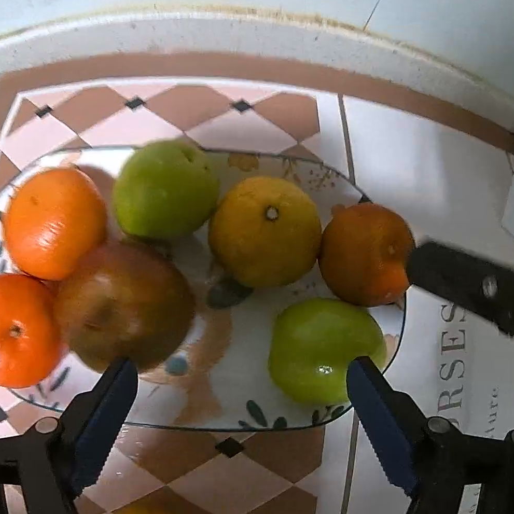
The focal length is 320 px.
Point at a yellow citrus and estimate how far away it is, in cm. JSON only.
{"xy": [264, 231], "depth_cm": 13.3}
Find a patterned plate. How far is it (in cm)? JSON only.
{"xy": [217, 418], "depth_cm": 15.0}
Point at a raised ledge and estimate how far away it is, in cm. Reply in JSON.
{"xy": [238, 25], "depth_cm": 19.7}
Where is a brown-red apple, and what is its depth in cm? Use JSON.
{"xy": [124, 307], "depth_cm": 11.8}
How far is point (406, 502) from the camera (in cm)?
16.5
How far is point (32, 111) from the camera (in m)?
0.20
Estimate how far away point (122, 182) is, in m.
0.14
